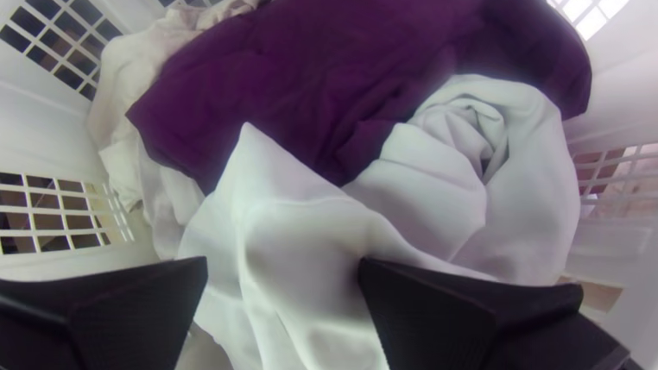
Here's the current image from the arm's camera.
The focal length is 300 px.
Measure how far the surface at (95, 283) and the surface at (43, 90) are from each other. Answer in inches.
10.0 in
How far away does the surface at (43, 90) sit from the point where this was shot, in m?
0.164 m
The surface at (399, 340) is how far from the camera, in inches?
3.3 in
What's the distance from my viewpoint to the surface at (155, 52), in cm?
21.2 cm
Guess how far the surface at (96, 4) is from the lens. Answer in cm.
16.5 cm
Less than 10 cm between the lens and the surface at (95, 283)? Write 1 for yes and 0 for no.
1
